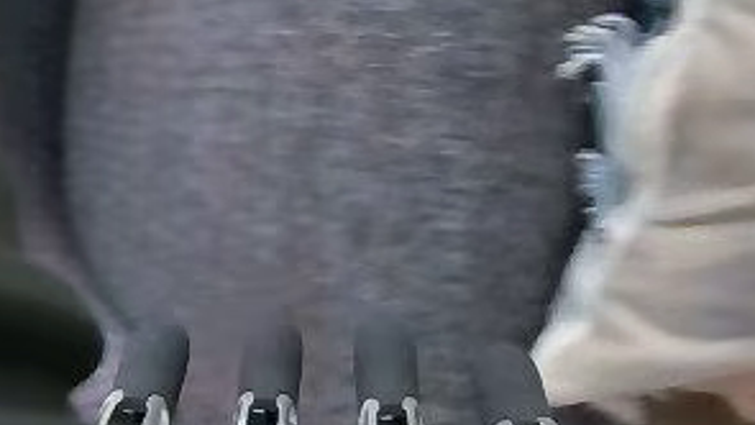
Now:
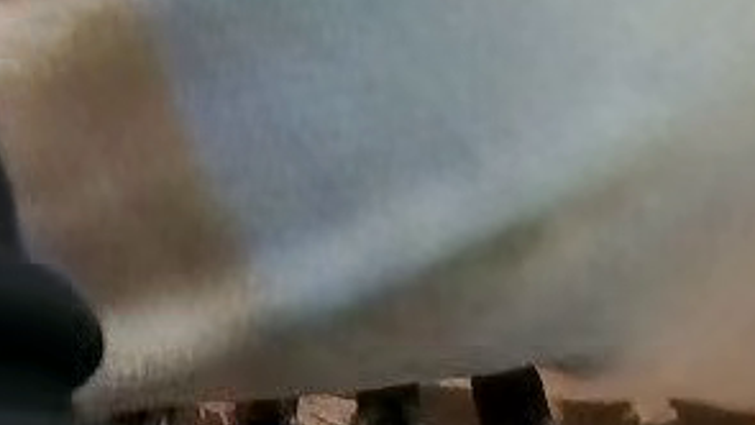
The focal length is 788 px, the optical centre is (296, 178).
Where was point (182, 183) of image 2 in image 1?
out of view
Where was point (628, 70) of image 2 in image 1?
out of view
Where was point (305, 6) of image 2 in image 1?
out of view
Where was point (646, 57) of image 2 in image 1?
out of view
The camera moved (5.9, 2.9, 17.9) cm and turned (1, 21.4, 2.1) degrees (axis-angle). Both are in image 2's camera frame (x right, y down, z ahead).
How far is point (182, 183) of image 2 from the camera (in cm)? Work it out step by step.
Match in image 1: out of view, so can't triangulate
Depth ≈ 10.7 cm
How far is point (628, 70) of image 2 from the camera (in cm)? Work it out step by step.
Match in image 1: out of view, so can't triangulate
Depth ≈ 10.4 cm
